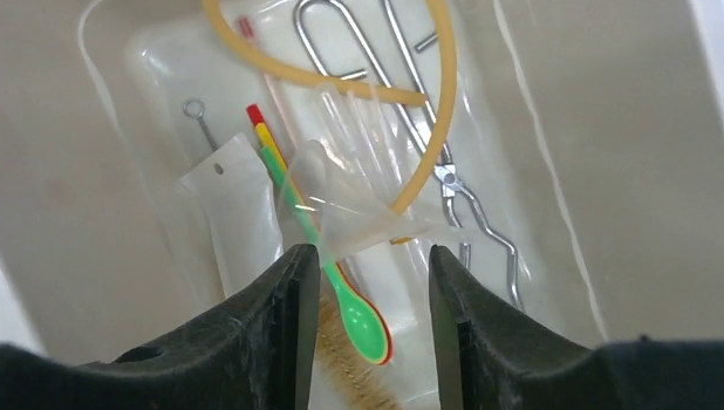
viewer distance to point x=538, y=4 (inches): 8.0
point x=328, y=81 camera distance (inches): 10.4
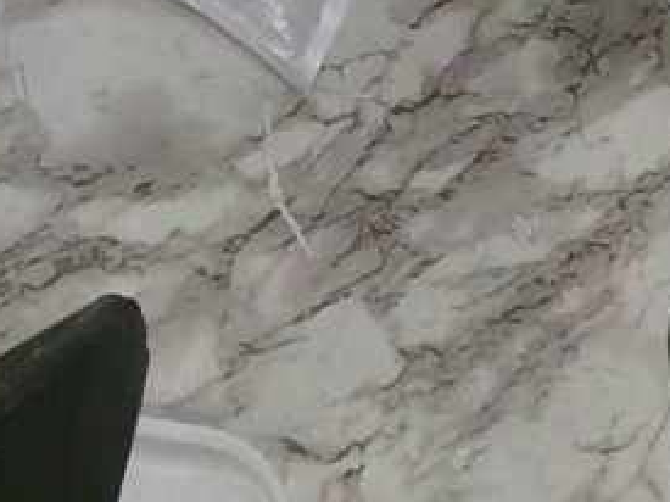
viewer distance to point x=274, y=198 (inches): 9.9
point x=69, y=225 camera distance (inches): 8.9
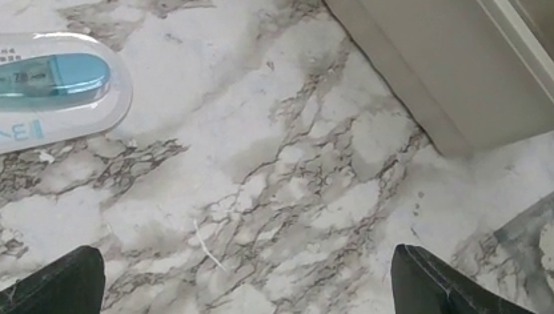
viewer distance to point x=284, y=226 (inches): 16.3
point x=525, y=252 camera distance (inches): 20.7
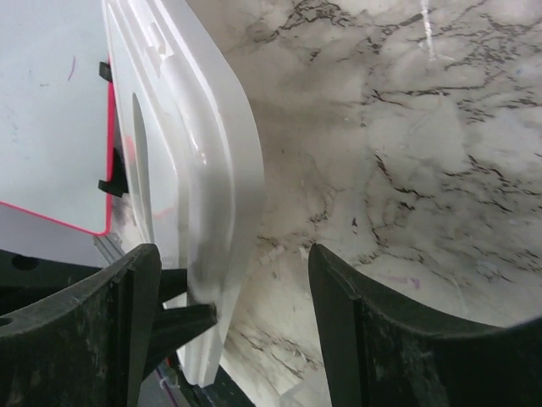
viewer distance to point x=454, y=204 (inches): 5.8
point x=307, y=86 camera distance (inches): 7.5
